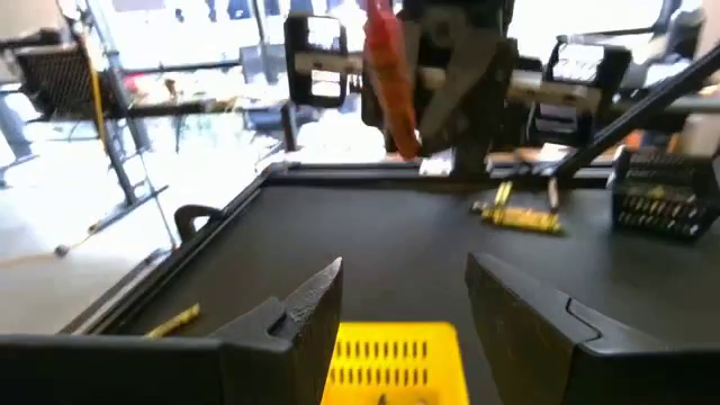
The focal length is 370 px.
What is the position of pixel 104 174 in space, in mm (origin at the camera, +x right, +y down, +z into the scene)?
(-2314, -277, 3219)

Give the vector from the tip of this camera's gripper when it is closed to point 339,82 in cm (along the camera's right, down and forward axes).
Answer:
(-2.4, -9.2, 10.5)

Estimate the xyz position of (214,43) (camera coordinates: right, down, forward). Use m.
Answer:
(-1.303, -1.424, 3.164)

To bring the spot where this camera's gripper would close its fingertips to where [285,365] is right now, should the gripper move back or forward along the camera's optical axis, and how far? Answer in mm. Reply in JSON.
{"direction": "back", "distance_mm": 51}

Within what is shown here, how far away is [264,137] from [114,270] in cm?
149.9

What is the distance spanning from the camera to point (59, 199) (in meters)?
2.86

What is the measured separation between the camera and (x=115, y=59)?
1.90m

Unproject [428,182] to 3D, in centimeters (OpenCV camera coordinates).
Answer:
(10.9, -3.9, 61.2)

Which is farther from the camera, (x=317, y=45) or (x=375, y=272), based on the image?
(x=375, y=272)

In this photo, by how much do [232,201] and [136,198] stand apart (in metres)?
2.60

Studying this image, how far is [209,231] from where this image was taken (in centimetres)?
51.2

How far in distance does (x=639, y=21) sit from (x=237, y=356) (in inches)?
146.34

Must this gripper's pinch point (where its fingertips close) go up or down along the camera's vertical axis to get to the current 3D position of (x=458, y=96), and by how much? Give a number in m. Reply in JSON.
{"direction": "up", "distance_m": 0.071}

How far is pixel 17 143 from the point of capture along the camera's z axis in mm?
3339

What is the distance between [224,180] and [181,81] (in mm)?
841

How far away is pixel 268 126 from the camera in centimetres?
278.4

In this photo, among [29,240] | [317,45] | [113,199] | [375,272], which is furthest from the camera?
[113,199]

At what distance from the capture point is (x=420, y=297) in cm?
37.4

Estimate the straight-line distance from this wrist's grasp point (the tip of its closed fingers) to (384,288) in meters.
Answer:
0.29

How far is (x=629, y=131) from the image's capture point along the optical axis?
516 mm

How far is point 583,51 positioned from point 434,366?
0.22 m

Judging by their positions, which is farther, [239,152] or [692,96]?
[239,152]

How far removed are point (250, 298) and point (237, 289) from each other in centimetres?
2.5

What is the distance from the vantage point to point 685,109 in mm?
687

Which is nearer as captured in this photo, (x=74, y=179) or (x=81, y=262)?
(x=81, y=262)

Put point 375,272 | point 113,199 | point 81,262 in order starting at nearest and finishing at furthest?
1. point 375,272
2. point 81,262
3. point 113,199

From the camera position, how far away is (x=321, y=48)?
0.21 meters
